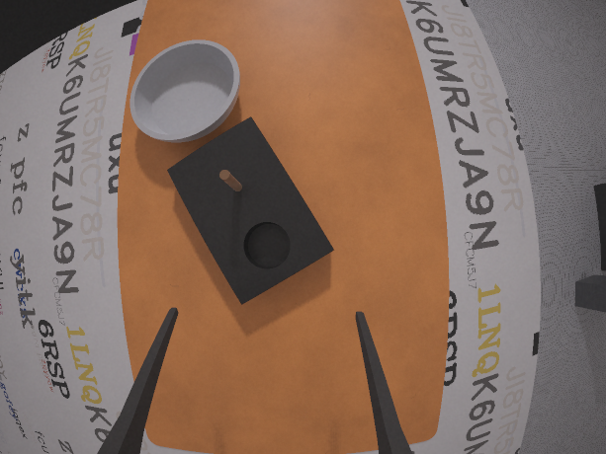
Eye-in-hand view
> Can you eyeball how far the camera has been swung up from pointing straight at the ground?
approximately 4 degrees
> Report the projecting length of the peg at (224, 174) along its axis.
approximately 3.7 centimeters
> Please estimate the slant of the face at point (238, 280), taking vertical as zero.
approximately 90 degrees
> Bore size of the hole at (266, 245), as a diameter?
approximately 3.1 centimeters
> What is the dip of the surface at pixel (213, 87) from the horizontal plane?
approximately 0 degrees
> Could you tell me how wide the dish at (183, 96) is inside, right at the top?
approximately 8.5 centimeters
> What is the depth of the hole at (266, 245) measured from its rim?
approximately 1.7 centimeters
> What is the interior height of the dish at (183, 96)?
approximately 2.1 centimeters
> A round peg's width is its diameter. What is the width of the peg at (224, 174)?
approximately 0.6 centimeters
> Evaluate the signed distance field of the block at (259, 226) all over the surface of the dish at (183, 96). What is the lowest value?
approximately 0.9 centimeters
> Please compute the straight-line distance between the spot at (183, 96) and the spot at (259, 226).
approximately 13.1 centimeters
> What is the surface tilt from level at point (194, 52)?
approximately 74 degrees
